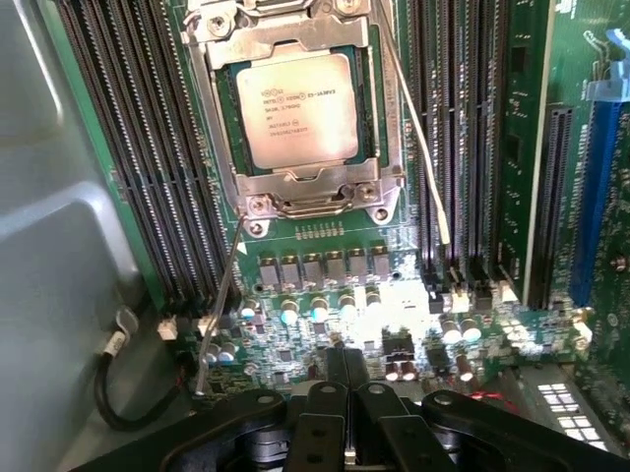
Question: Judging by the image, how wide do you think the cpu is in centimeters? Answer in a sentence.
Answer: The estimated width of the cpu is 4.4 centimeters.

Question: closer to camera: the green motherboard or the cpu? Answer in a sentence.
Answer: Of the green motherboard and the cpu, nearest the camera position is the cpu.

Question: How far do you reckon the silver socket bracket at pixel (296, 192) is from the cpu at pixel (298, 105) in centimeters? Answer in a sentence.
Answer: distance from the silver socket bracket to the cpu is roughly 3.5 centimeters

